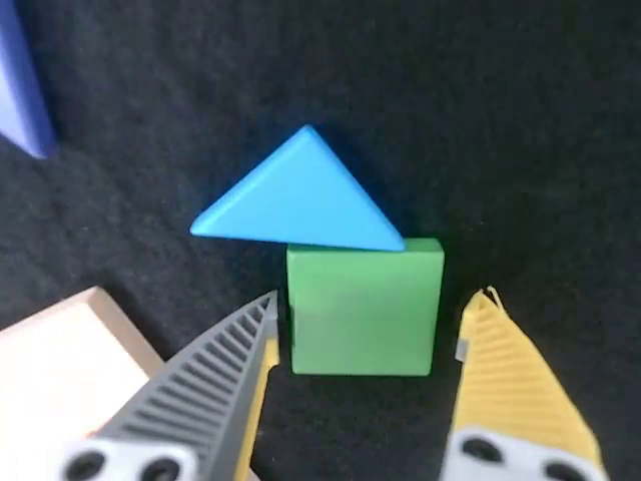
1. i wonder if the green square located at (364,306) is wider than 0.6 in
Yes.
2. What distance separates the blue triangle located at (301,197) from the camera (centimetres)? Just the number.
9.3
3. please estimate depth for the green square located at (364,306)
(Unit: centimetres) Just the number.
10.5
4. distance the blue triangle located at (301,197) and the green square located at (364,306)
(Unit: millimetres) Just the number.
30
